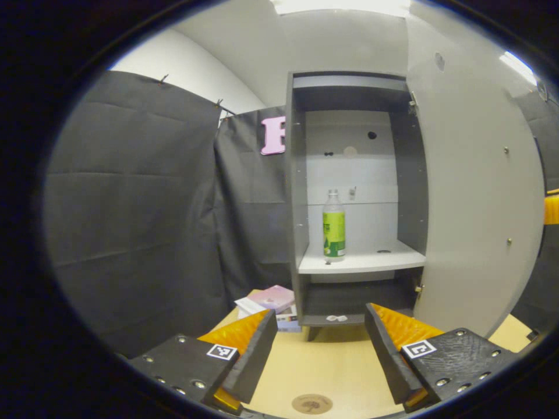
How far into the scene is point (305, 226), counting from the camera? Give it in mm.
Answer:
It's 641 mm away.
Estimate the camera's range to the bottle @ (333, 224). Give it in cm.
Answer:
Roughly 48.3 cm.
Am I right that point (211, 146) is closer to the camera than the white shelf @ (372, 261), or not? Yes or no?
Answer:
no
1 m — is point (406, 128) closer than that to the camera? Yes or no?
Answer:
yes
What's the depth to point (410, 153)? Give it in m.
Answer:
Maybe 0.477 m.
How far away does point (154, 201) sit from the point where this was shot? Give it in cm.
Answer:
Somewhere near 81.1 cm.
